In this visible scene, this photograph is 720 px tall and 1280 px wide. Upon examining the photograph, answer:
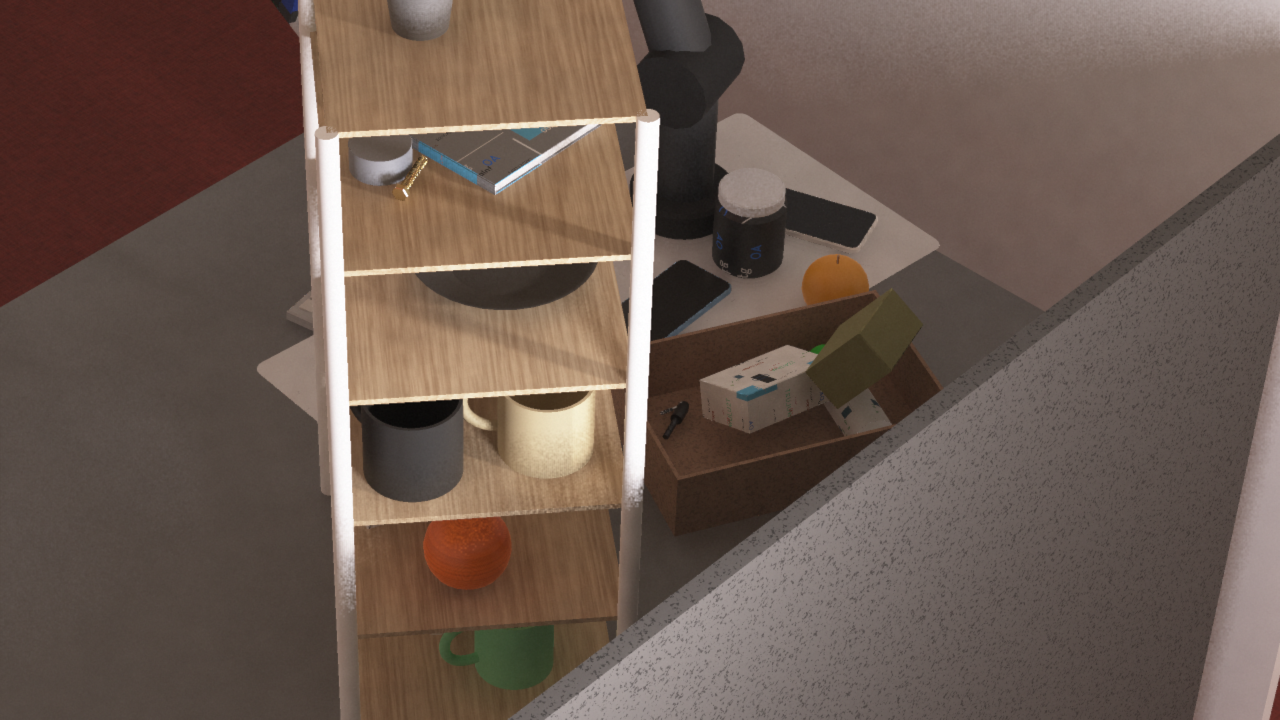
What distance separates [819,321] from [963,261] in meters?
0.496

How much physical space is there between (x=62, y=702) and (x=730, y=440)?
0.723m

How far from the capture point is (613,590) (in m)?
2.810

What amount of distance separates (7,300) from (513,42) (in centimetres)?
224.6

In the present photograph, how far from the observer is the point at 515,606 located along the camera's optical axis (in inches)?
109.88

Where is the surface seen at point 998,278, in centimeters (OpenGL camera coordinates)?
(41.7, 9.5, -366.3)

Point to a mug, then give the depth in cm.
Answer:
[412, 448], 264.9 cm

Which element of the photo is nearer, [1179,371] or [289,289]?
[1179,371]

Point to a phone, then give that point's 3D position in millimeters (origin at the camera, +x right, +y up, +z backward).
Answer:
[827,222], at (205, 150, -3440)

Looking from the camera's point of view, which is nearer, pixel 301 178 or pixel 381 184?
pixel 381 184

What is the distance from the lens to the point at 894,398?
323.0 centimetres

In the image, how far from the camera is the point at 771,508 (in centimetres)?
309.6

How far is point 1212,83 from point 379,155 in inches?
43.09

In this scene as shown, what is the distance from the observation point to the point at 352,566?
8.842 ft

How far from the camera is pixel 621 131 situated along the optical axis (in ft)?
11.707

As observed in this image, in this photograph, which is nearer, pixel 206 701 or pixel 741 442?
pixel 206 701

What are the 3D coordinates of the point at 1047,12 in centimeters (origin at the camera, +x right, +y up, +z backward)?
(44.1, 37.6, -340.7)

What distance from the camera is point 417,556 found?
2835 mm

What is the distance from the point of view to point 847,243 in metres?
3.413
